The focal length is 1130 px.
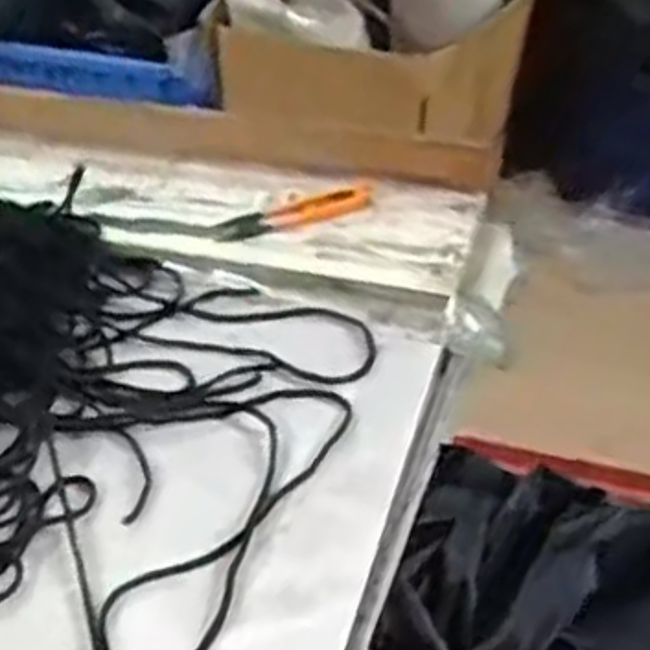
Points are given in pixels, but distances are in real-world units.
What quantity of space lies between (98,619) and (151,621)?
0.078 ft

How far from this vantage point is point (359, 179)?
2.318ft

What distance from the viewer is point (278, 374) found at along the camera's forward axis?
59.0 cm

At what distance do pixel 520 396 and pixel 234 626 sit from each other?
4.808 feet

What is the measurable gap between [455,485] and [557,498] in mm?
100

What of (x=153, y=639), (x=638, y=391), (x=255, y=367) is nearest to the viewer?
(x=153, y=639)

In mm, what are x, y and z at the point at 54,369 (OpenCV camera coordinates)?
(-143, 23, 587)

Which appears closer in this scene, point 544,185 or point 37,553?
point 37,553

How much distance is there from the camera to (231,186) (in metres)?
0.718

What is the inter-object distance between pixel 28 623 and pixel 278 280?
10.06 inches

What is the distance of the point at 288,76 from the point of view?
60.75 inches

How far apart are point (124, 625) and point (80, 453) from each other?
0.102m

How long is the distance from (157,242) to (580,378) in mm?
1310

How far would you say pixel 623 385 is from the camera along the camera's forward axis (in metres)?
1.883

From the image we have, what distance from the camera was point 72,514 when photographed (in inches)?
20.27

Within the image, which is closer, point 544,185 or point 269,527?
point 269,527

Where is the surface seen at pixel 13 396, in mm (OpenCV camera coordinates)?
(-160, 37, 568)

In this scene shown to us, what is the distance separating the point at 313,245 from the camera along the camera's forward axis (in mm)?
669

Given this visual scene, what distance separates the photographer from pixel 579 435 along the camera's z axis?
194.1 cm

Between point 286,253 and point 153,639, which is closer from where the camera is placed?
point 153,639

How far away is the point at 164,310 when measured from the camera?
0.637 meters

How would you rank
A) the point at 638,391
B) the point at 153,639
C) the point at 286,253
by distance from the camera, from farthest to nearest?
the point at 638,391, the point at 286,253, the point at 153,639

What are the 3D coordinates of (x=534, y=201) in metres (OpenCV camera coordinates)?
(0.332, -0.196, 1.838)
